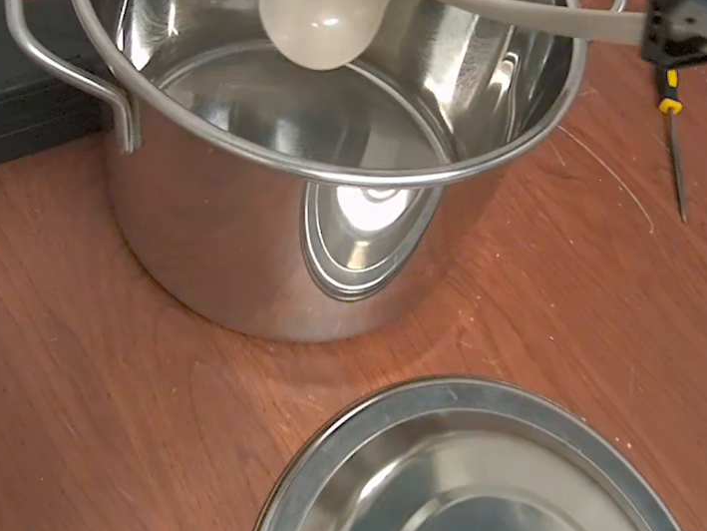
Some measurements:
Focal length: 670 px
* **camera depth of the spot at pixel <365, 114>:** 48.8 cm
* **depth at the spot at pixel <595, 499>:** 39.0 cm
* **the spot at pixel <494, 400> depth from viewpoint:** 41.1 cm
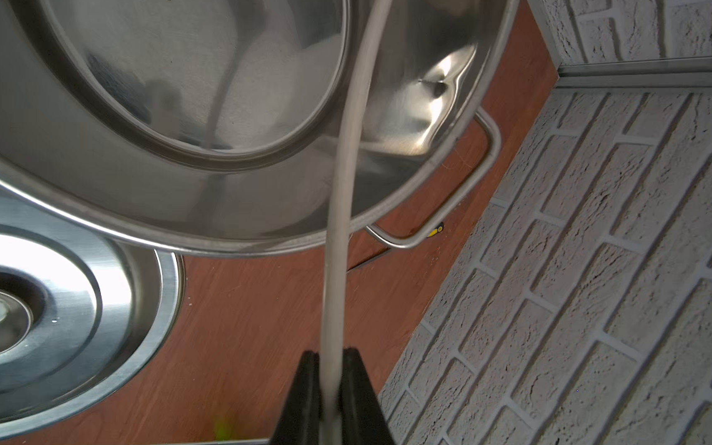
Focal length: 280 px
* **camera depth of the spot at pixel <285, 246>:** 13.0 cm
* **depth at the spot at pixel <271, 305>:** 34.4 cm
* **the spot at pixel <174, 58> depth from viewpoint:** 20.8 cm
